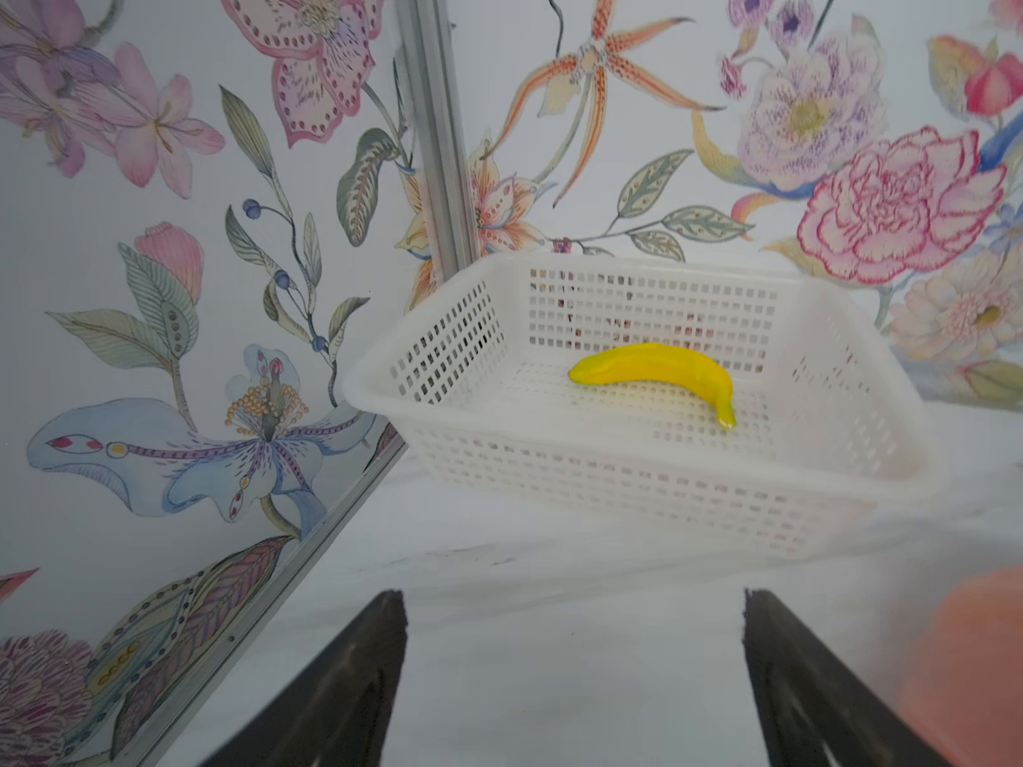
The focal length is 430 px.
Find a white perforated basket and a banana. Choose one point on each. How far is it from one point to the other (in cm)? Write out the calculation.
White perforated basket: pixel (827, 449), depth: about 30.4 cm
Banana: pixel (686, 369), depth: about 41.2 cm
Gap across the image: about 9.0 cm
Depth gap = 41.2 - 30.4 = 10.8 cm
Total distance = sqrt(gap across the image^2 + depth gap^2) = sqrt(9.0^2 + 10.8^2) = 14.1 cm
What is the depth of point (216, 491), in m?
0.295
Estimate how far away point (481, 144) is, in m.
0.467
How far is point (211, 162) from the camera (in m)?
0.269
